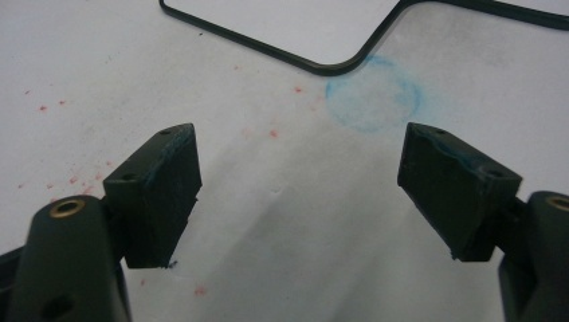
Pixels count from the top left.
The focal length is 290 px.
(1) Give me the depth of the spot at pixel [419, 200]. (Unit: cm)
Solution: Roughly 9.4cm.
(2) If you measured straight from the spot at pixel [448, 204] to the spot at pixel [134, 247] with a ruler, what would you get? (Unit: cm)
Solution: ~8.7cm
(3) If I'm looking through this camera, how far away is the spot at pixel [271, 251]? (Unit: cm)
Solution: The camera is 11.4cm from the spot at pixel [271, 251].
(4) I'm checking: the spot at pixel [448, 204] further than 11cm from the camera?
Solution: No.
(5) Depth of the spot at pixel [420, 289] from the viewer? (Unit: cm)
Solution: Estimated at 10.0cm.
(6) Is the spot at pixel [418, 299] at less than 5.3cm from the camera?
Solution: No.
